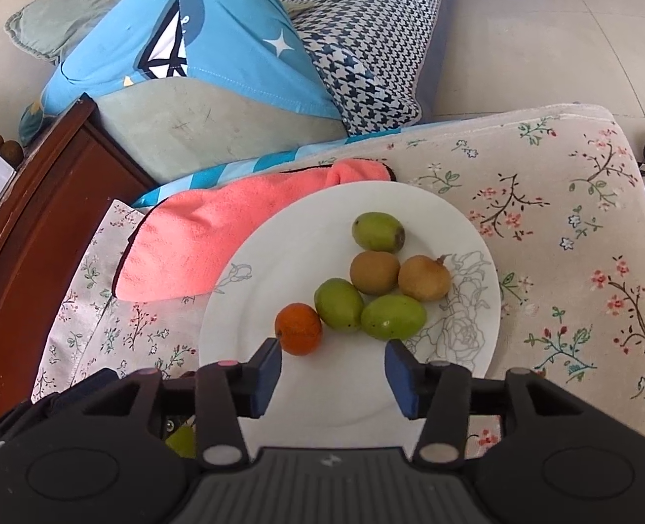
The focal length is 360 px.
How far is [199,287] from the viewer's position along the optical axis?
0.308 metres

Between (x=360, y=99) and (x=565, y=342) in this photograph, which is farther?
(x=360, y=99)

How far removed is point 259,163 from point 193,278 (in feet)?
0.516

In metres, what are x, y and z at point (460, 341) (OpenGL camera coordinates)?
(0.073, -0.042, -0.183)

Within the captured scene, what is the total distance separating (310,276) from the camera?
26.0cm

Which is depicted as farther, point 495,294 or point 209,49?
point 209,49

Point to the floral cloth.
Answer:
(557, 245)

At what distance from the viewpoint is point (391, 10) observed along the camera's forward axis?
52.9 centimetres

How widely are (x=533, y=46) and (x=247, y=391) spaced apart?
1.130 metres

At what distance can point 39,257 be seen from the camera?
1.193 ft

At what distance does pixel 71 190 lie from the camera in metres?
0.403

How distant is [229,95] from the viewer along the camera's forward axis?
33.8 centimetres

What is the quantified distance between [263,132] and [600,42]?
102.4 cm

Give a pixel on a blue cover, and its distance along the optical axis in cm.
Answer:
(207, 48), 28.8 cm

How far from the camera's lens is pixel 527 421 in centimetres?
6.1

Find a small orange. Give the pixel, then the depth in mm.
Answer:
[298,329], 210 mm

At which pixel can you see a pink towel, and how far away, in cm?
[217, 235], 31.0 cm

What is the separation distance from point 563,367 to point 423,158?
0.193m

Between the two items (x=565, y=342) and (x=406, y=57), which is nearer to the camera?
(x=565, y=342)

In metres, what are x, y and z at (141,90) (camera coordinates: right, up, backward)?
(-0.213, 0.200, -0.359)

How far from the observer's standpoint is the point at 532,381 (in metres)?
0.076

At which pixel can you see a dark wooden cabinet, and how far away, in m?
(15, 245), 0.332 m
